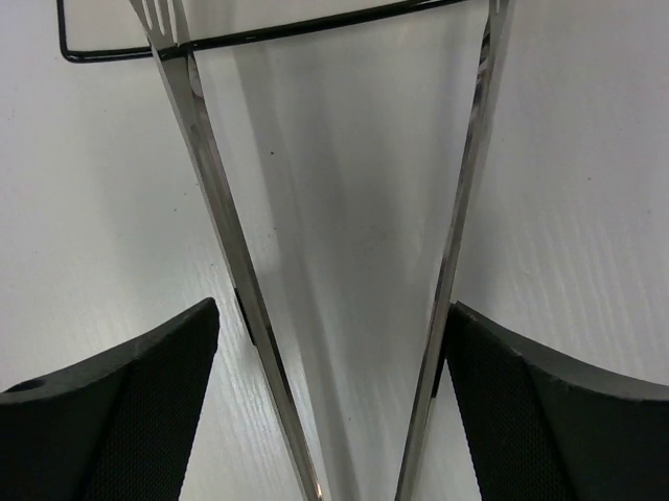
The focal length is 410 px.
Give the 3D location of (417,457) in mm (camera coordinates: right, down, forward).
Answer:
(34, 82, 161)

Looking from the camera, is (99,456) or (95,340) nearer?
(99,456)

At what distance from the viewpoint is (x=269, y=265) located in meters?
0.161

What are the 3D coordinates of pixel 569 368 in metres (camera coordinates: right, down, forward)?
(0.049, 0.024, 0.084)

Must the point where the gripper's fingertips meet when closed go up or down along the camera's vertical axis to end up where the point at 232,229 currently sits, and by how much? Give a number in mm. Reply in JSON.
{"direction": "up", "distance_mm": 30}

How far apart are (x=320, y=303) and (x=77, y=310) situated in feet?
0.341

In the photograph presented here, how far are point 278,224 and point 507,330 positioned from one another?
0.089 m

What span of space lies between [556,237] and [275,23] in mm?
130

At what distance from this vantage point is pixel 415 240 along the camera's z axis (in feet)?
0.504

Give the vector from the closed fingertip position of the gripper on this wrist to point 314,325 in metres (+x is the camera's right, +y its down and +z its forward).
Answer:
(-0.005, 0.008, 0.012)

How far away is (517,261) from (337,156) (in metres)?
0.078

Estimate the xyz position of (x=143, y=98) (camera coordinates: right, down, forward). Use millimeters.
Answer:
(-75, -61, 160)

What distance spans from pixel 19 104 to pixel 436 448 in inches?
8.62

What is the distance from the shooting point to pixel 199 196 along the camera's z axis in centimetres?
16.1

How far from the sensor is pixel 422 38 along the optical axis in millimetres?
147

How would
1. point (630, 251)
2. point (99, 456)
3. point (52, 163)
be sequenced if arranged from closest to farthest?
1. point (99, 456)
2. point (630, 251)
3. point (52, 163)

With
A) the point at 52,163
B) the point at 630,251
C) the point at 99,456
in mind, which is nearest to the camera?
the point at 99,456

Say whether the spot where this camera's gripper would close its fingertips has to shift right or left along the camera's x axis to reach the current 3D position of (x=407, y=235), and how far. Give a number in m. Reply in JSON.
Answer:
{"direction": "right", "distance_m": 0.030}

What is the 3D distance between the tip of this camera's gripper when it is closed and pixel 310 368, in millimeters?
30

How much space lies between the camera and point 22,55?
0.164 m

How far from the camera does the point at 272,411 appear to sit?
166 millimetres

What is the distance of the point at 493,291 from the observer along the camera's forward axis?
0.152m

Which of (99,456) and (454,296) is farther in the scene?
(454,296)

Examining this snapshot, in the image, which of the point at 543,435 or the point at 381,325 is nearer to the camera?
the point at 543,435

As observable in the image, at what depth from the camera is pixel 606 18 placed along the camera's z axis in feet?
0.458

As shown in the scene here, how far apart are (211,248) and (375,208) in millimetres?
67

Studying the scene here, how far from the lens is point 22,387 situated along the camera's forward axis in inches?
2.99
